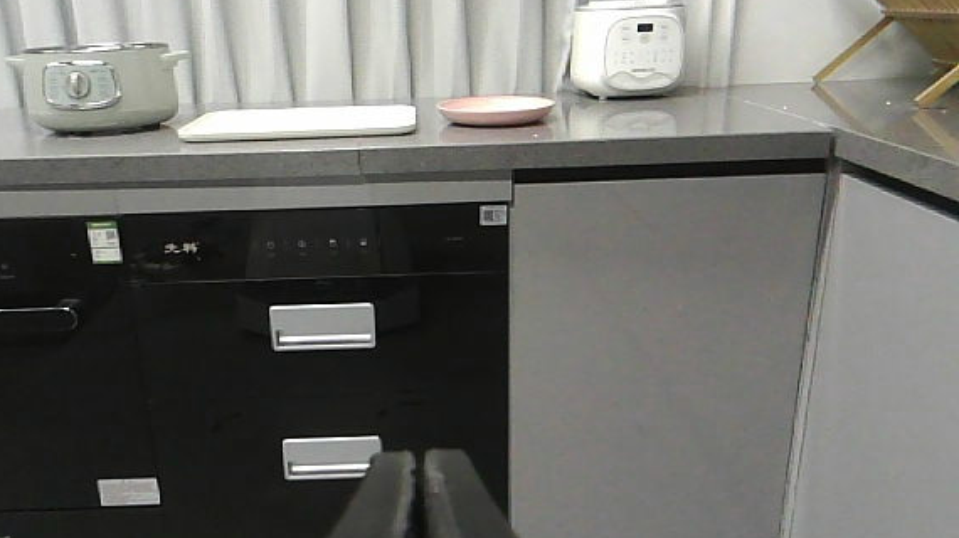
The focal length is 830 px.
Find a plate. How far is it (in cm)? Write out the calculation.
Pixel: (475, 111)
Edge pixels: (439, 110), (549, 110)
Span in the image = 549 - 439 = 110 px
True span ~ 17.7 cm
Depth = focal length * true span / span in the image = 830 * 17.7 / 110 = 133.6 cm
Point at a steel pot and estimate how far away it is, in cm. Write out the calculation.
Pixel: (108, 86)
Edge pixels: (96, 44), (101, 129)
Span in the image = sqrt((101 - 96)**2 + (129 - 44)**2) = 85 px
True span ~ 13.5 cm
Depth = focal length * true span / span in the image = 830 * 13.5 / 85 = 131.8 cm
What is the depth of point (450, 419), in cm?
136.7
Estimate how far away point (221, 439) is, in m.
1.380
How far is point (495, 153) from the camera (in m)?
1.204
